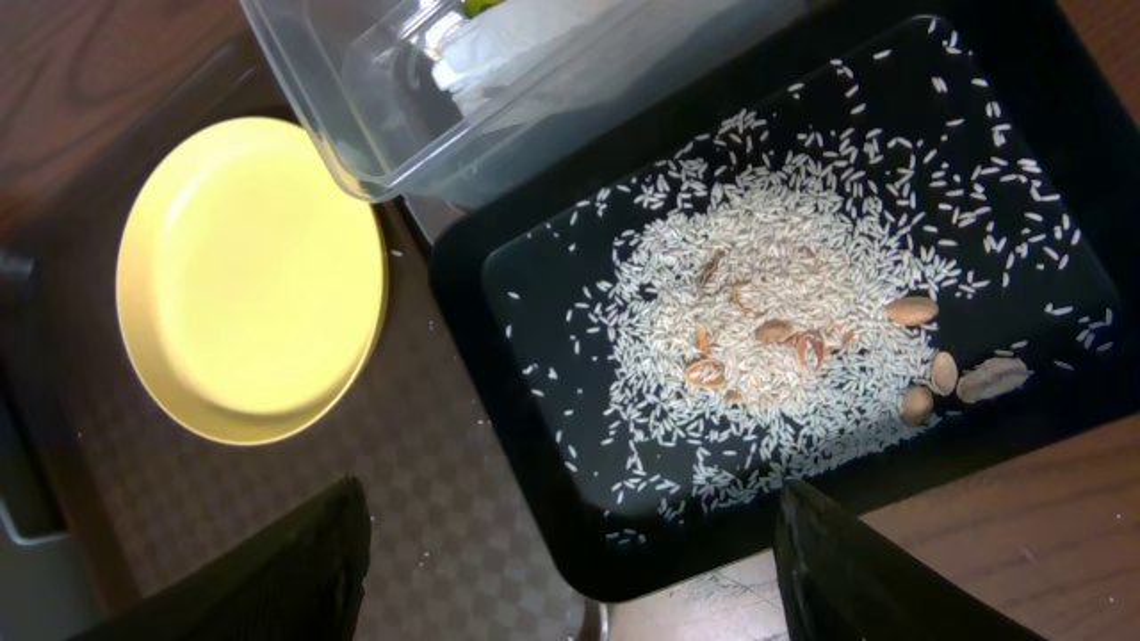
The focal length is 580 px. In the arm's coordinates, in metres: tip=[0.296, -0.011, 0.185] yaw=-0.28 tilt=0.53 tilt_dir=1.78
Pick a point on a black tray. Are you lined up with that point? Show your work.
Black tray: at (1071, 121)
Spot straight below the gripper: (672, 405)
Offset right in the picture ≈ 0.157 m
Offset up in the picture ≈ 0.118 m
Picture right, in the arm's axes = (cos(yaw), sin(yaw)) = (cos(-0.28), sin(-0.28)) = (0.961, -0.276)
Picture up, in the arm's axes = (-sin(yaw), cos(yaw)) = (0.276, 0.961)
Move = offset right × picture right + offset up × picture up = 0.157 × (0.961, -0.276) + 0.118 × (0.276, 0.961) = (0.183, 0.070) m
Goal = tip + move = (0.296, -0.011) + (0.183, 0.070) = (0.479, 0.059) m
Length of the move = √(0.183² + 0.070²) = 0.196 m
Lined up (within 0.02 m)? 0.196 ≥ 0.02, so no
